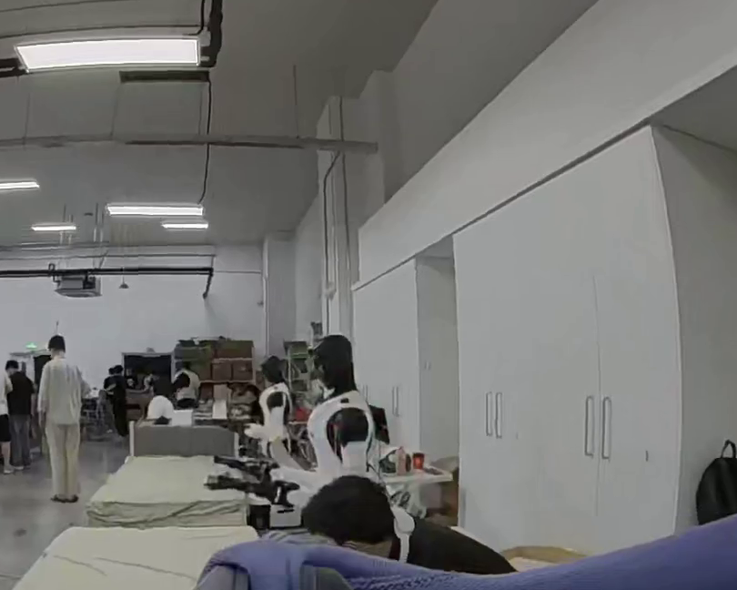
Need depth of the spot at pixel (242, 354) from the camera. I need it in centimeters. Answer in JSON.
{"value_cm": 706}
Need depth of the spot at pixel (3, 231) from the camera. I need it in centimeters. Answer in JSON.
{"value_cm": 663}
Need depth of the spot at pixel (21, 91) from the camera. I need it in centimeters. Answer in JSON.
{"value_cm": 519}
